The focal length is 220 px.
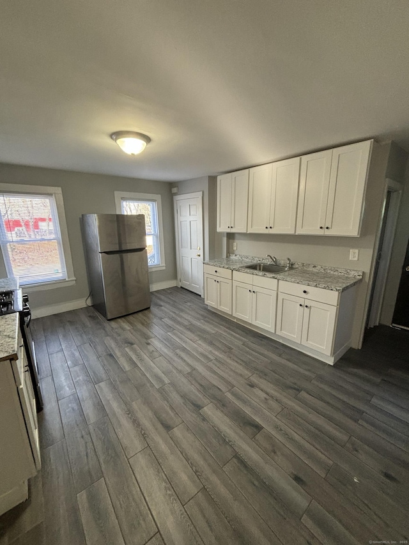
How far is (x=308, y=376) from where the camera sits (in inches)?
87.1

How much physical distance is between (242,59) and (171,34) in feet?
1.24

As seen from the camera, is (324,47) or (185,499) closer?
(324,47)

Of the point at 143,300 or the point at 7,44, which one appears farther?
the point at 143,300

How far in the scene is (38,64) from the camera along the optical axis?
1156 millimetres

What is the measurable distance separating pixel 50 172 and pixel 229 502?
4.42 meters

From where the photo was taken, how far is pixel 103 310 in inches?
141

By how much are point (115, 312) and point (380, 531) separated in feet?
11.4

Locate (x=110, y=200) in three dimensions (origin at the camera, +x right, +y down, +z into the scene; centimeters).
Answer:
(-174, -133, 405)

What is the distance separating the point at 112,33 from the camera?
0.96 meters

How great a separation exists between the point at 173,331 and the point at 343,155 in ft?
9.59

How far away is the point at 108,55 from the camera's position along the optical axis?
3.58ft

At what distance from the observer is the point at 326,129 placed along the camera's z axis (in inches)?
75.4

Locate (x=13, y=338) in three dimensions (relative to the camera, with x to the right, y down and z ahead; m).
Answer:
(-1.13, 0.39, 1.28)

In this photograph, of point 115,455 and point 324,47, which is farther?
point 115,455

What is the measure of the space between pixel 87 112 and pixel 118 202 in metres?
2.58

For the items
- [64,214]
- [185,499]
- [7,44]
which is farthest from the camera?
[64,214]

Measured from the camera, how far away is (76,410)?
185 cm

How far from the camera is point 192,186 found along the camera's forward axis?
14.0 ft

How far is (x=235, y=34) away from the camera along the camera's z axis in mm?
977

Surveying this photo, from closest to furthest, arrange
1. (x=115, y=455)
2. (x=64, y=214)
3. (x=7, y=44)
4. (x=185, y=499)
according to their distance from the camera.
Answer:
(x=7, y=44) → (x=185, y=499) → (x=115, y=455) → (x=64, y=214)

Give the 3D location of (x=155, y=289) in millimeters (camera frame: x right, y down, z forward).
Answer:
(-1119, 380, 4977)

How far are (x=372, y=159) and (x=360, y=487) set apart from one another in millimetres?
2817
